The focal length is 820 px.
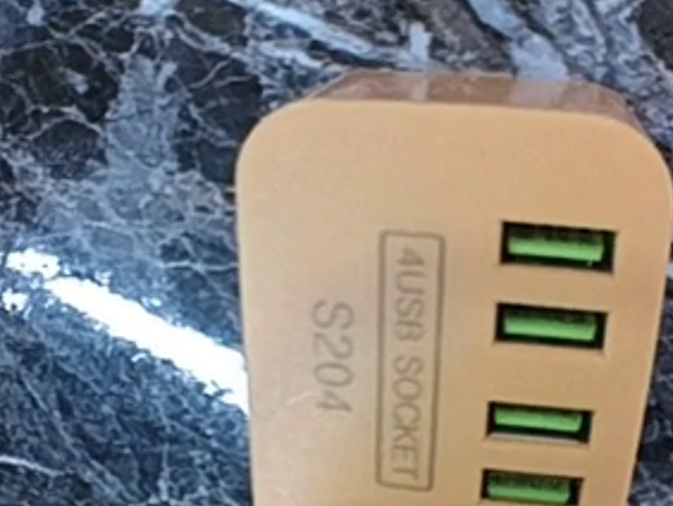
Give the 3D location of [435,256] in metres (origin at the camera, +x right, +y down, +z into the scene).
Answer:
(0.011, 0.000, 0.089)

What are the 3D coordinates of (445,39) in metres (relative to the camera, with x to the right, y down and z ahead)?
(0.015, -0.030, 0.112)

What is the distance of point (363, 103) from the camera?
0.284 ft

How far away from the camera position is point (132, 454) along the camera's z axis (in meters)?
0.146

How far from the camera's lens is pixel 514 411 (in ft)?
0.309

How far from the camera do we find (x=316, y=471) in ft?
0.331

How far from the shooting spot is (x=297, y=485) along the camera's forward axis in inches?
4.02

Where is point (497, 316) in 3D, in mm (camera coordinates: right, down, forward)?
(18, 7, 91)

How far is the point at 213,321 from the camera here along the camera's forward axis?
0.133 m

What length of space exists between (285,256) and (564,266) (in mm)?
31

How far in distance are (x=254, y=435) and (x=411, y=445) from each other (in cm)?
2.0

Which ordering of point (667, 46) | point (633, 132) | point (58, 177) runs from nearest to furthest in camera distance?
point (633, 132), point (667, 46), point (58, 177)

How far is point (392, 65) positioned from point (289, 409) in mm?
50

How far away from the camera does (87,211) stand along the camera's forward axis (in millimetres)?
132

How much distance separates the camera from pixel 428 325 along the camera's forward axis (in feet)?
0.302

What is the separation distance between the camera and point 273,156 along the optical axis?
0.091m

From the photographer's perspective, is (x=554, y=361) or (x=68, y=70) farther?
(x=68, y=70)

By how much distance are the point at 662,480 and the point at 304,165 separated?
0.268ft

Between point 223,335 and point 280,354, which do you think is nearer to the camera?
point 280,354

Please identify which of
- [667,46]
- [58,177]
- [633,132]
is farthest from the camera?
[58,177]

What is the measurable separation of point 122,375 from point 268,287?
0.057 meters

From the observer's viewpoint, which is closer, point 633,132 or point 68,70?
point 633,132
